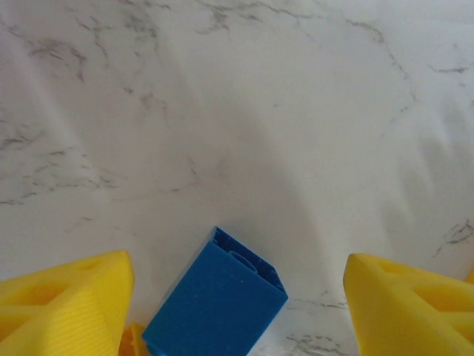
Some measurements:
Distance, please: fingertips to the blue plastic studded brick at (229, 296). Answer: Around 0.9 cm.
